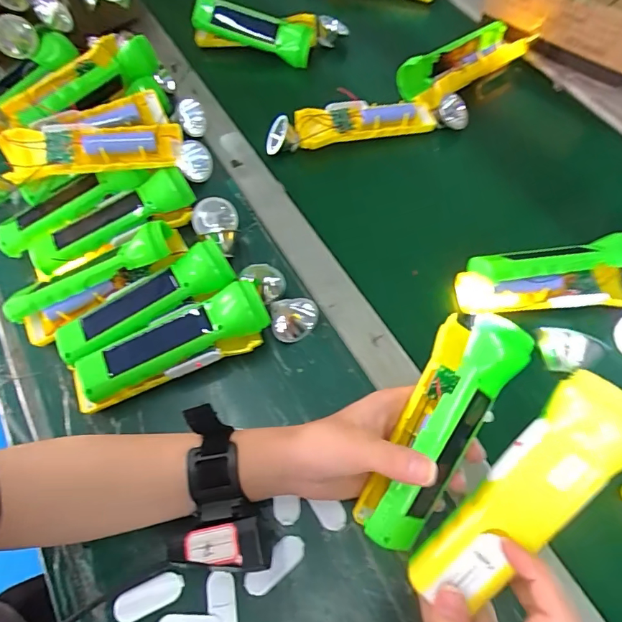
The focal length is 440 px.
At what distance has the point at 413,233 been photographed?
2.163ft

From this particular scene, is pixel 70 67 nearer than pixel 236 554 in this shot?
No

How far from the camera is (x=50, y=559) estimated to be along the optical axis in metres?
0.334

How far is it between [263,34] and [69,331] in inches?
17.64

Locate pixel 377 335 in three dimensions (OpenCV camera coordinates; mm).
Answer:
(62, 23, 409)

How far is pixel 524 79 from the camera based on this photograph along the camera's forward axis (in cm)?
61.2

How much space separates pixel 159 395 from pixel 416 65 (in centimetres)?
47.5

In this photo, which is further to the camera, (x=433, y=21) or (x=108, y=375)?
(x=433, y=21)

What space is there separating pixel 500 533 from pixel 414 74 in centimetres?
50.9

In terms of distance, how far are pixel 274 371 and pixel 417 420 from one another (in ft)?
0.465

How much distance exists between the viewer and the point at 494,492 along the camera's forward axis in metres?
0.255

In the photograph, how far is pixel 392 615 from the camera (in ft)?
1.040

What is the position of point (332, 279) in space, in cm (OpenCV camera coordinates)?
(2.1, -3.2, 43.8)

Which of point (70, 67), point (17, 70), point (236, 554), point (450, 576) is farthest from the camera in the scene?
point (17, 70)

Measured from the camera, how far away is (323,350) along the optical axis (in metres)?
0.403

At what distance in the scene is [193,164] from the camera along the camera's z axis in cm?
47.9

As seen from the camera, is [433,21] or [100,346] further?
[433,21]

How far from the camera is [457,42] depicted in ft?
1.818

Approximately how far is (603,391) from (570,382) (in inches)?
0.66

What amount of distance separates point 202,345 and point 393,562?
8.96 inches

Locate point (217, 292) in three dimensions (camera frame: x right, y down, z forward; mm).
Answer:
(-82, -16, 386)

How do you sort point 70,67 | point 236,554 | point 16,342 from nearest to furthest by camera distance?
point 236,554
point 16,342
point 70,67

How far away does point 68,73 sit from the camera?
1.530 ft
